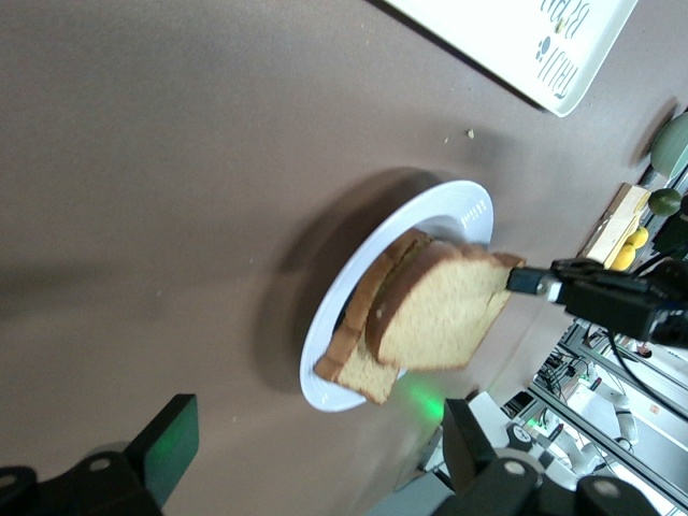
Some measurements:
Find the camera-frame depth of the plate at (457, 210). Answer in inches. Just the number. 12.6
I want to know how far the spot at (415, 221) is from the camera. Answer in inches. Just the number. 11.4
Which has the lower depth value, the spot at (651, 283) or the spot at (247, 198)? spot at (247, 198)
